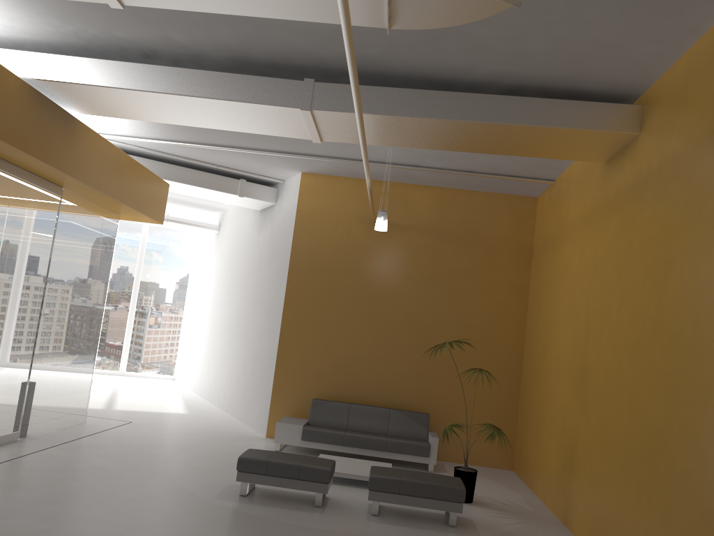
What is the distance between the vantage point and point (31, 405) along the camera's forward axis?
8.01m

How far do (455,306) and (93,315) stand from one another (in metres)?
5.71

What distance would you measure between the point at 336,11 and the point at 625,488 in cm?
461

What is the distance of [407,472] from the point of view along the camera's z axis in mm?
6718

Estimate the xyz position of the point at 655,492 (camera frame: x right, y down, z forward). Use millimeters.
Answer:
(2325, 1749, 4823)

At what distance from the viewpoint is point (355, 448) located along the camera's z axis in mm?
9068

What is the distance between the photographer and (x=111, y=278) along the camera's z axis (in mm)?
16754

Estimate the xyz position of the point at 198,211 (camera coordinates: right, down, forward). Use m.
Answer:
(-4.09, -1.45, 15.94)

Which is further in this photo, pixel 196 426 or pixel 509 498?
pixel 196 426

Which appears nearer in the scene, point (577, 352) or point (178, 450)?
point (577, 352)

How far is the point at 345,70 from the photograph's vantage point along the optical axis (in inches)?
251

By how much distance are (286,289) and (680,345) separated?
22.4 ft

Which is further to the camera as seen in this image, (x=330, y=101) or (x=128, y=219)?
(x=128, y=219)

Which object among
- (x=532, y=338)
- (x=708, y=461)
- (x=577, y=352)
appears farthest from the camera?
(x=532, y=338)

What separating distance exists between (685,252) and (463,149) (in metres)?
2.88

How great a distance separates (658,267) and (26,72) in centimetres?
644

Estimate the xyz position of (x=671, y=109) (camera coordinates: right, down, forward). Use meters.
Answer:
(2.72, -1.37, 5.34)

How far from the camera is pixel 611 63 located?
18.2ft

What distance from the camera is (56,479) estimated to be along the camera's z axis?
6.32 metres

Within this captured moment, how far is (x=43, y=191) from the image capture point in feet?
25.5

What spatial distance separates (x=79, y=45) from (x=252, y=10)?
296 centimetres

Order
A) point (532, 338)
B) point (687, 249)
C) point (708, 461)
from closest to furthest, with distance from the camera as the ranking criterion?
point (708, 461) → point (687, 249) → point (532, 338)

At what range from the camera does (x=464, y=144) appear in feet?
22.5
